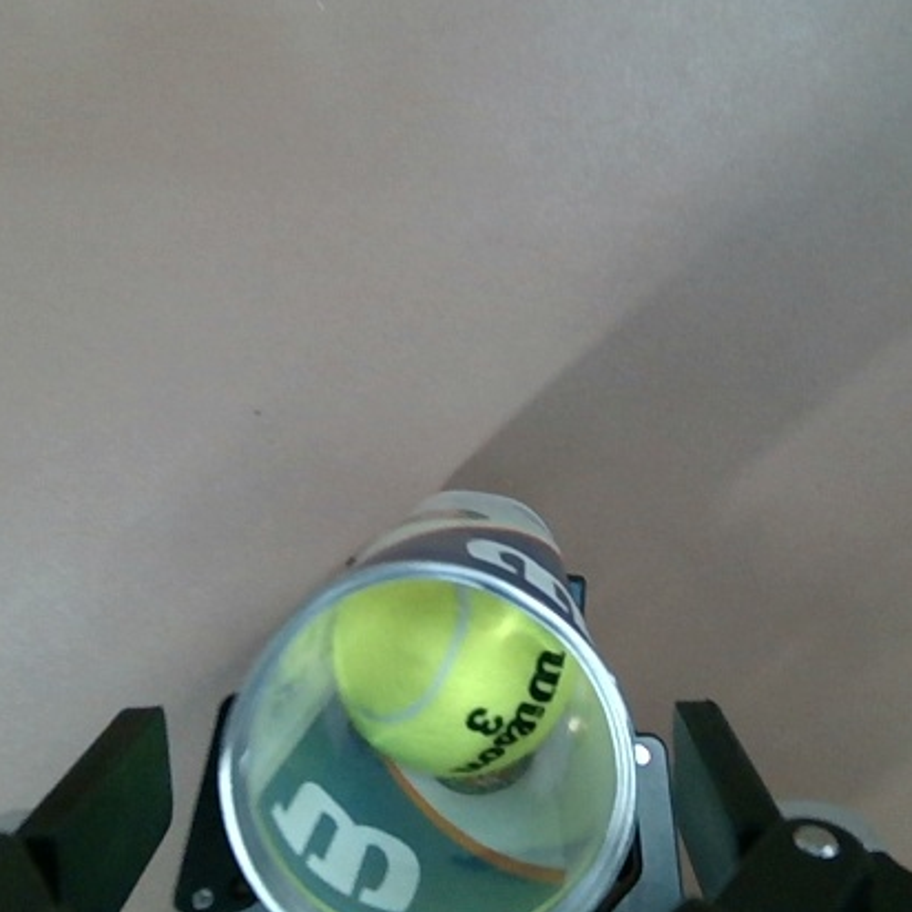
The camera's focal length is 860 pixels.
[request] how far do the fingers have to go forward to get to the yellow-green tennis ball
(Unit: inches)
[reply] approx. 0.7 inches
